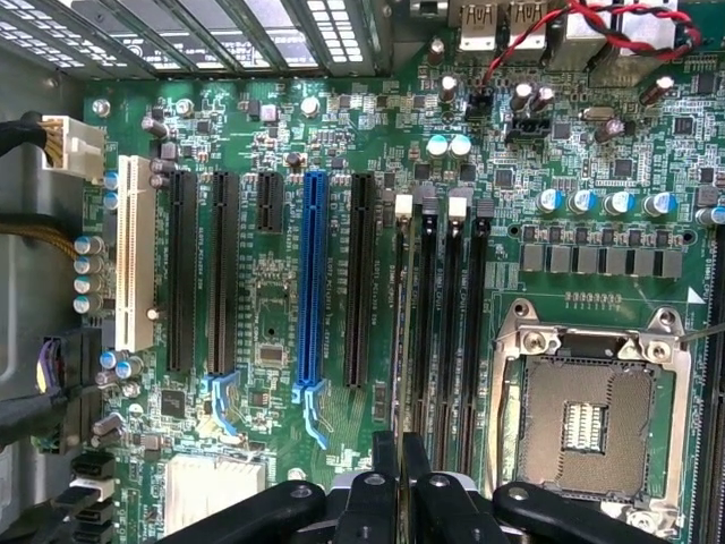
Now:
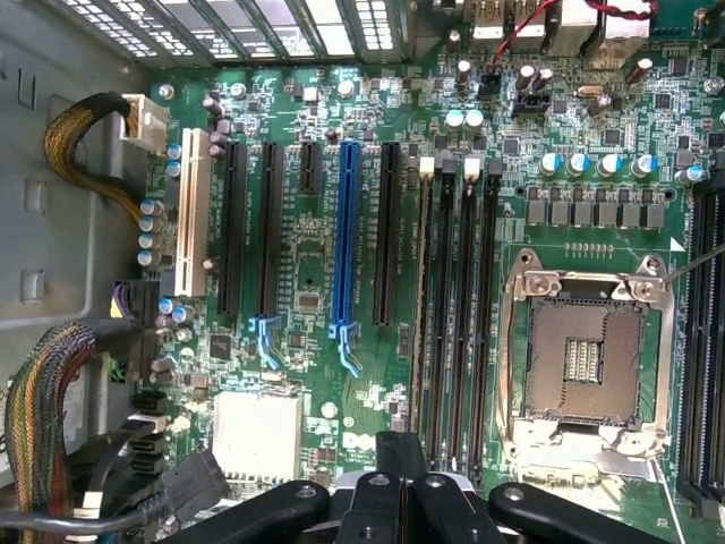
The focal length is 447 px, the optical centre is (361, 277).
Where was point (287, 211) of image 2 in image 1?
[244, 250]
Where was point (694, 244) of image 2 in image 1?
[716, 295]
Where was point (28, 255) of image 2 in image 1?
out of view
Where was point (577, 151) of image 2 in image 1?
[581, 185]
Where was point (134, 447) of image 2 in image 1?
[77, 516]
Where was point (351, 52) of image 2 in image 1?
[315, 64]
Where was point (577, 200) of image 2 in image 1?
[580, 242]
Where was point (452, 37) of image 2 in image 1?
[435, 48]
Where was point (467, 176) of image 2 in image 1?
[452, 216]
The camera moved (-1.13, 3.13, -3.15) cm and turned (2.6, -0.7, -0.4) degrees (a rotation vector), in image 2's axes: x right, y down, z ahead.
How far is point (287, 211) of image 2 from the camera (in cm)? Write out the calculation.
Same point in image 1: (244, 250)
Lens distortion: small
Without the rotation = (244, 250) rotated by (-2.6, 0.7, 0.4) degrees = (250, 270)
Shift in y = 270 - 211 = 59 px
Pixels from centre = 270 - 277 = -7 px
Depth = (focal length * move down - pixels from centre * move ahead) / shift = (447 * 3.13 - (-7) * (-3.15)) / 59 = (1399.11 - 22.05) / 59 = 1377.06 / 59 = 23.3 cm
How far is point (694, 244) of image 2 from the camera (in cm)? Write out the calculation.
Same point in image 1: (716, 295)
Lens distortion: small
Without the rotation = (716, 295) rotated by (-2.6, 0.7, 0.4) degrees = (726, 318)
Shift in y = 318 - 244 = 74 px
Pixels from centre = 318 - 277 = 41 px
Depth = (focal length * move down - pixels from centre * move ahead) / shift = (447 * 3.13 - 41 * (-3.15)) / 74 = (1399.11 - (-129.15)) / 74 = 1528.26 / 74 = 20.7 cm
